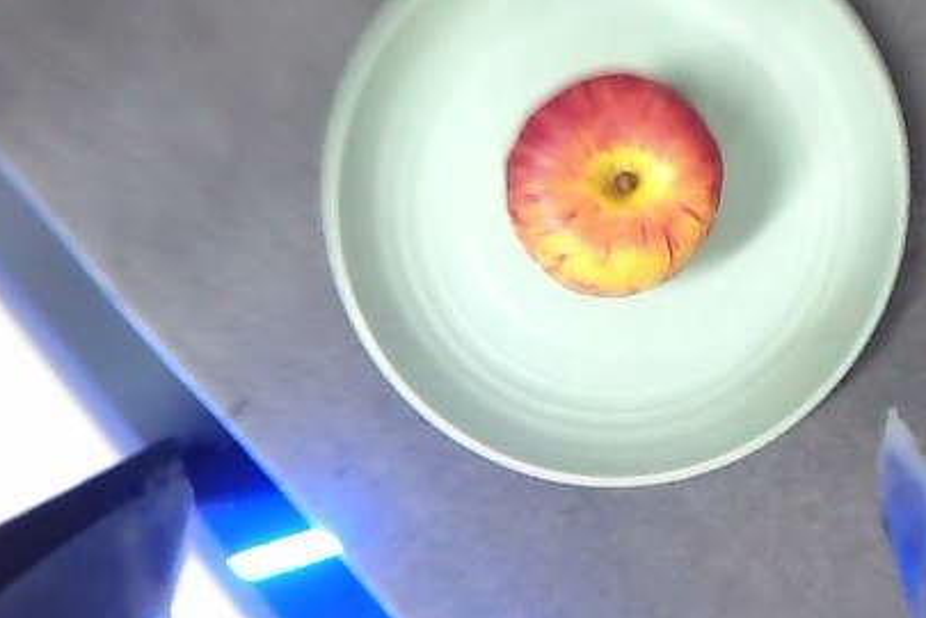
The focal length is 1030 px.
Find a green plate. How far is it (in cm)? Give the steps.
Pixel: (671, 381)
Edges: (323, 187), (906, 187)
Size in the image = 906 - 323 = 583 px
Real size ≈ 19.9 cm
Distance from the camera = focal length · real size / size in the image = 1030 · 19.9 / 583 = 35.2 cm
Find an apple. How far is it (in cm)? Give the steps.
Pixel: (613, 168)
Edges: (537, 261), (691, 107)
Size in the image = √((691 - 537)² + (261 - 107)²) = 218 px
Real size ≈ 6.6 cm
Distance from the camera = focal length · real size / size in the image = 1030 · 6.6 / 218 = 31.2 cm
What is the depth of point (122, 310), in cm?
39.7
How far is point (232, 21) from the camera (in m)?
0.396
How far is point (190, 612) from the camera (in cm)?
39.0
